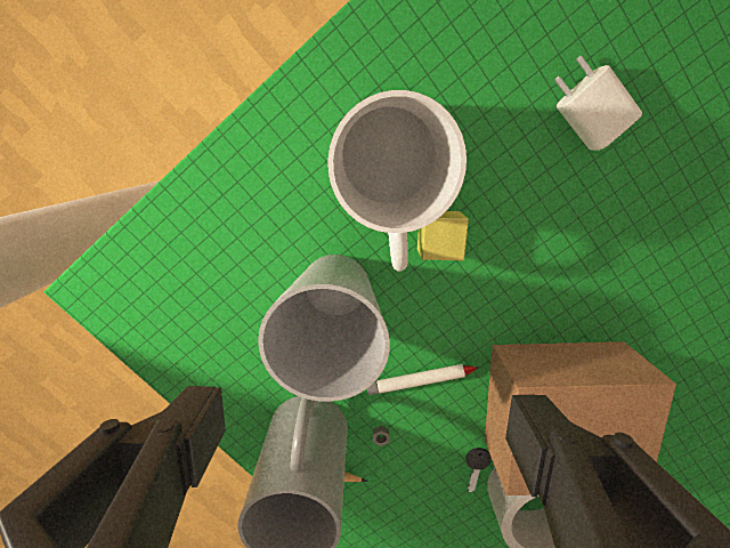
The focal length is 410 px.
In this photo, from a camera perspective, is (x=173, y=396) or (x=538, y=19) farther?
(x=173, y=396)

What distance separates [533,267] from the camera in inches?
14.09

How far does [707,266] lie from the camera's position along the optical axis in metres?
0.357

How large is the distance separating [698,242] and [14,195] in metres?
1.668

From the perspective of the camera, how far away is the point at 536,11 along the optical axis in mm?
296

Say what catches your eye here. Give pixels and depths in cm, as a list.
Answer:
- cup [325, 332]: 34.2 cm
- box [581, 391]: 31.7 cm
- mug [397, 164]: 32.7 cm
- block [444, 238]: 31.6 cm
- charger [598, 106]: 29.5 cm
- nut [379, 432]: 40.4 cm

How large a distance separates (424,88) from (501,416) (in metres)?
0.278

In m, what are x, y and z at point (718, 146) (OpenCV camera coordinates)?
(0.278, -0.100, 0.325)

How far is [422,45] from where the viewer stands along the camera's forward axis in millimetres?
303

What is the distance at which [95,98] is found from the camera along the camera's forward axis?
46.82 inches

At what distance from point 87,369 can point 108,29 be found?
1107mm

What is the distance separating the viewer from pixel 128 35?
113.7 centimetres

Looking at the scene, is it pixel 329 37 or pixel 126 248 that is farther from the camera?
pixel 126 248

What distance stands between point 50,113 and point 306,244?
4.234ft

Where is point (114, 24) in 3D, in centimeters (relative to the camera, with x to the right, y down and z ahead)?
(-68.4, -68.1, 112.9)

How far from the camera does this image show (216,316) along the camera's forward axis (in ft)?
1.227

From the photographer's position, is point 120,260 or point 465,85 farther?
point 120,260

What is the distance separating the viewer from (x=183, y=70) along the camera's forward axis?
116.4cm
